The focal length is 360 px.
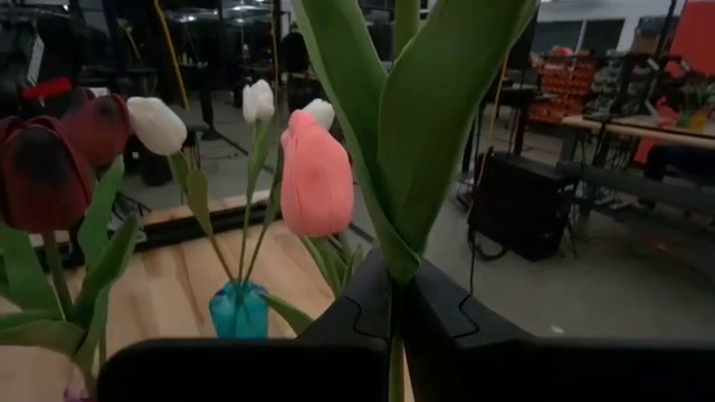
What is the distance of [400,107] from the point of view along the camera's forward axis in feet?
0.261

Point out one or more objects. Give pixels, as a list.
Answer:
- green stem [398, 334]

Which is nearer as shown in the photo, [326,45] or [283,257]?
[326,45]

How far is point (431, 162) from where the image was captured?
8.1 centimetres

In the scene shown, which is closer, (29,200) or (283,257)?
(29,200)

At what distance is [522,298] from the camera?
196.6 cm

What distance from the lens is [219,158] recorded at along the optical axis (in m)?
4.196

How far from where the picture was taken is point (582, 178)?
236.7 cm

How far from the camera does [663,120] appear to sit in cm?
245.2

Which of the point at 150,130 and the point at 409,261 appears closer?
the point at 409,261

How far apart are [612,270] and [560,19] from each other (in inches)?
129.37

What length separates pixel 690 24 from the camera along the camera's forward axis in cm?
270.6

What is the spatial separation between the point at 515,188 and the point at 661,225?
5.174 ft

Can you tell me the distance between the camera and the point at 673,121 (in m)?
2.393

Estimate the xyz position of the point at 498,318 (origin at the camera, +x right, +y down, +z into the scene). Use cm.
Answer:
(2.5, 2.1, 6.6)

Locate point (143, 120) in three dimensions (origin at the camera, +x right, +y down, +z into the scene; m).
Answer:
(-0.154, -0.059, 0.255)

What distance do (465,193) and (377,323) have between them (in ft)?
10.753

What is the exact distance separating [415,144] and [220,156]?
4.518 meters
